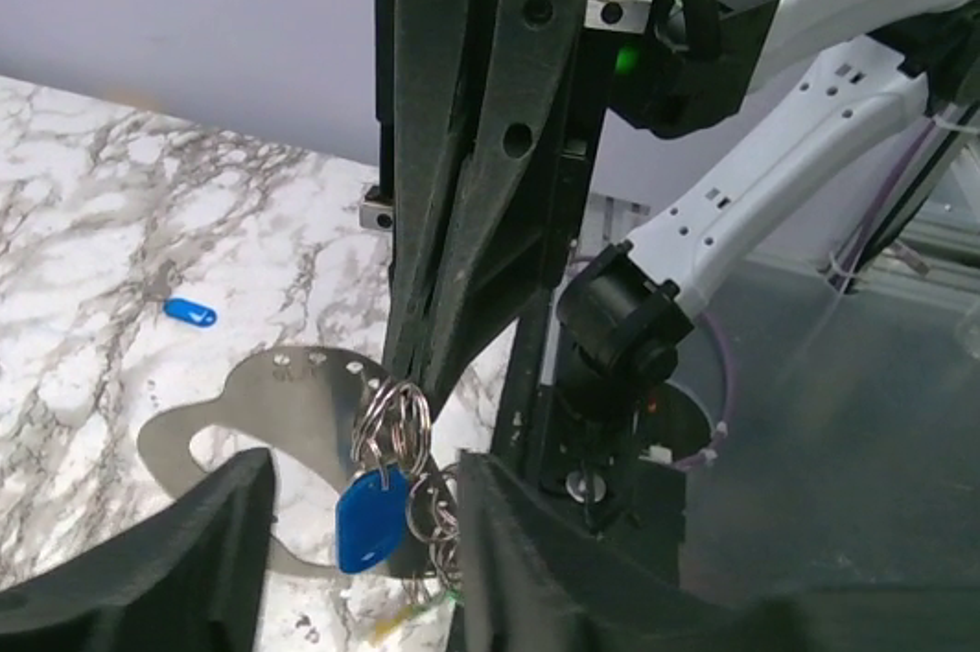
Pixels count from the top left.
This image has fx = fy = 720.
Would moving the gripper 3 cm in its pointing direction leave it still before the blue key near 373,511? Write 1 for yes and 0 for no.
0

